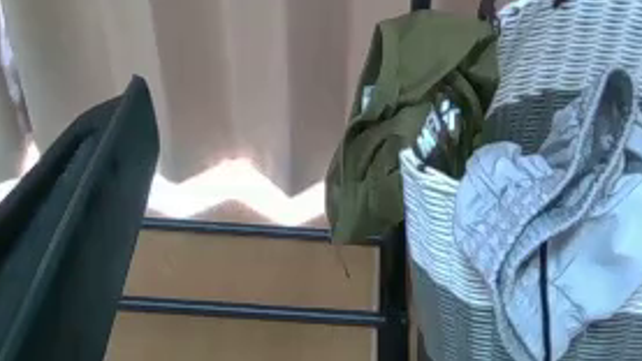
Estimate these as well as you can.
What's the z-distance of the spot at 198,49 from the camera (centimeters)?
103.5 cm.
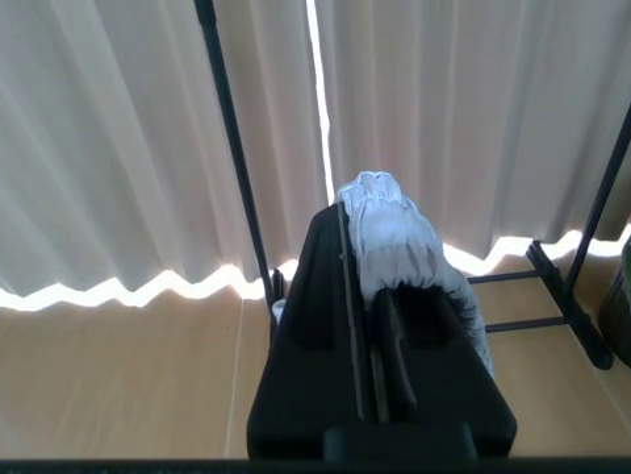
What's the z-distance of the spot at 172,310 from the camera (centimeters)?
119.4 cm.
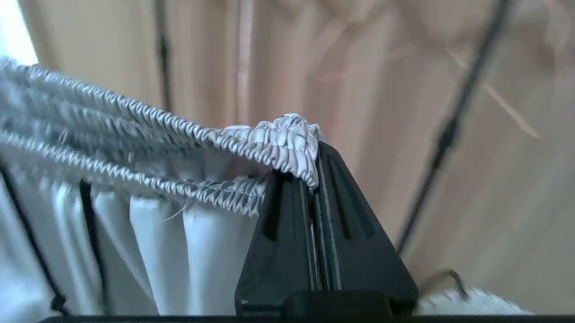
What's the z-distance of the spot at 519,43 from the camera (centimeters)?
53.0 cm.
